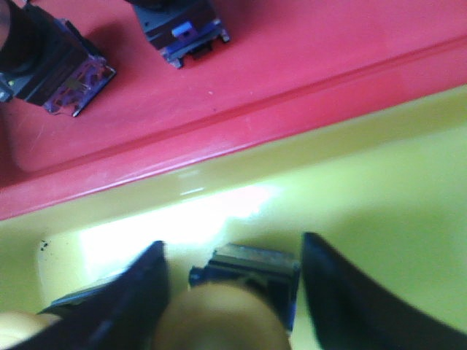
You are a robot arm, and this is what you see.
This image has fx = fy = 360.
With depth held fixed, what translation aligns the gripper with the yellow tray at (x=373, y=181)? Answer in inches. 2.4 to the right, 0.3 up
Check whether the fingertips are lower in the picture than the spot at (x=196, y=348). no
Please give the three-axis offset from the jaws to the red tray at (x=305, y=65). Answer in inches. 1.2 to the right, 2.2 up, 3.0 forward
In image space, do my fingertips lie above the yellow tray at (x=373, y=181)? no
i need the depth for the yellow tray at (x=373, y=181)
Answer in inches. 6.3
